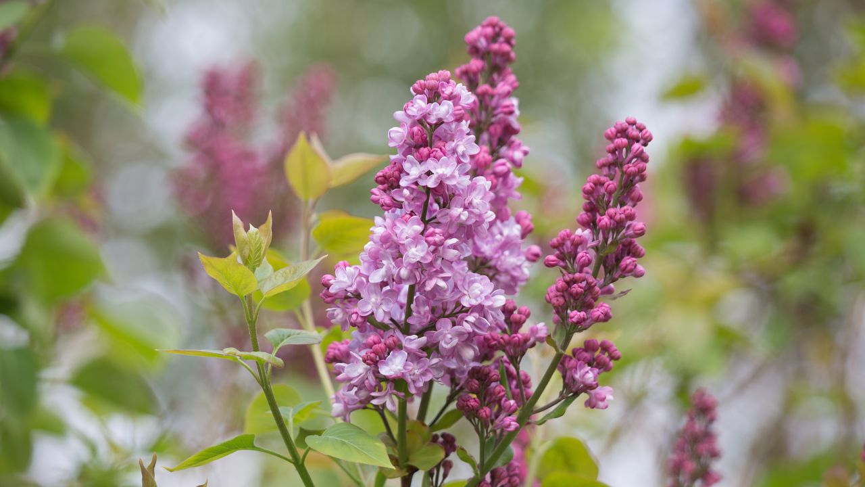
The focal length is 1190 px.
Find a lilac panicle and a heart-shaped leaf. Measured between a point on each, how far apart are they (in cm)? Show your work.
Lilac panicle: at (599, 256), depth ≈ 52.0 cm
Heart-shaped leaf: at (351, 446), depth ≈ 49.9 cm
Gap across the image ≈ 13.3 cm
Depth gap = 52.0 - 49.9 = 2.1 cm
Distance = √(gap across the image² + depth gap²) = √(13.3² + 2.1²) = 13.5 cm
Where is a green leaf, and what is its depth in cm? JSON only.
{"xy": [222, 452], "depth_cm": 52.3}
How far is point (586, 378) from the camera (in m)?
0.515
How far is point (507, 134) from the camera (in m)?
0.572
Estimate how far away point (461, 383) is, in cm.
53.1
